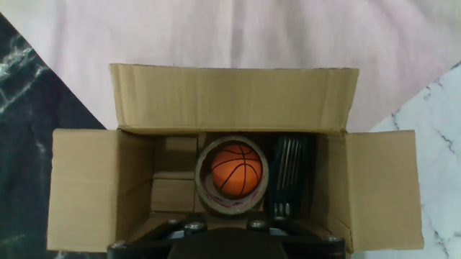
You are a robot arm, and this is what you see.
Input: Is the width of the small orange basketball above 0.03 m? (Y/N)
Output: Y.
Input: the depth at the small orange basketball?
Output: 0.365 m.
